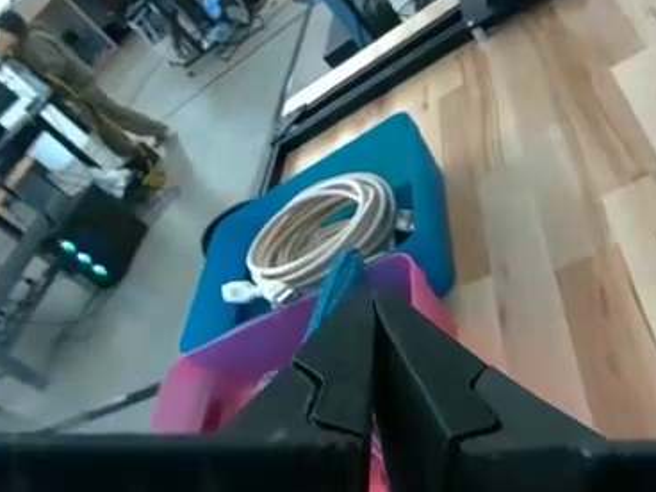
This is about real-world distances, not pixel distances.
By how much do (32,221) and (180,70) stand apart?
2408mm

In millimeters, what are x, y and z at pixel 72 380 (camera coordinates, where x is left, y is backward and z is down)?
(1338, -3025, 702)

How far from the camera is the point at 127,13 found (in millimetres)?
5011

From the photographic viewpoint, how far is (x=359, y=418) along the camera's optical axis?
63mm

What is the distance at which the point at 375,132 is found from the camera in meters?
0.564

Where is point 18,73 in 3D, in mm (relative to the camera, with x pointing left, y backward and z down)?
(2278, -4170, -1267)

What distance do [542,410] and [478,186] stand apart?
0.465 meters

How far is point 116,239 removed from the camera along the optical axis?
11.991ft

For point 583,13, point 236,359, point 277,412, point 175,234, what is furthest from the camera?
point 175,234

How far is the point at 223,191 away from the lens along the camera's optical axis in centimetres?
338.7

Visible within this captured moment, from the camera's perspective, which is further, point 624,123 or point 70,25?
point 70,25

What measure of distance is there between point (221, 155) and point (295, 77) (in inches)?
28.41

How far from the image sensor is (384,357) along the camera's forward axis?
0.284 ft

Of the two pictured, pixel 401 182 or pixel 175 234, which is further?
pixel 175 234

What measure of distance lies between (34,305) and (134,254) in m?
0.673

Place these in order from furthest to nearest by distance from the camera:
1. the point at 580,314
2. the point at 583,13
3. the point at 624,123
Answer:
the point at 583,13 → the point at 624,123 → the point at 580,314

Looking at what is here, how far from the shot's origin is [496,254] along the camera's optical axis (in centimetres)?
44.2

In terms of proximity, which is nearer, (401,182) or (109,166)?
(401,182)

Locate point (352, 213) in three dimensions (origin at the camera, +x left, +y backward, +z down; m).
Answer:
(-0.025, -0.599, -0.035)

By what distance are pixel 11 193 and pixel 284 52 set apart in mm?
2172

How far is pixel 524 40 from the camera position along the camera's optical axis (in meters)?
0.619

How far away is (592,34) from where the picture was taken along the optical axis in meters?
0.544

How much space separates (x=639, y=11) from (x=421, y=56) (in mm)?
271
